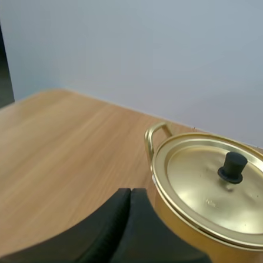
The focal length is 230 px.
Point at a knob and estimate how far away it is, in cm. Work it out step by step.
Position in the image: (233, 167)
Endpoints: (227, 182), (238, 153)
Apparent span = sqrt((238 - 227)^2 + (182 - 153)^2) = 31 px
Actual span: about 3.3 cm
Distance = focal length * actual span / apparent span = 230 * 3.3 / 31 = 24.5 cm
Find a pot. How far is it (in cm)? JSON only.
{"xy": [211, 247], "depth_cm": 20.5}
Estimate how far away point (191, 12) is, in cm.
38.7
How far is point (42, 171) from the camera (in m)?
0.296
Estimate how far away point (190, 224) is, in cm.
19.9
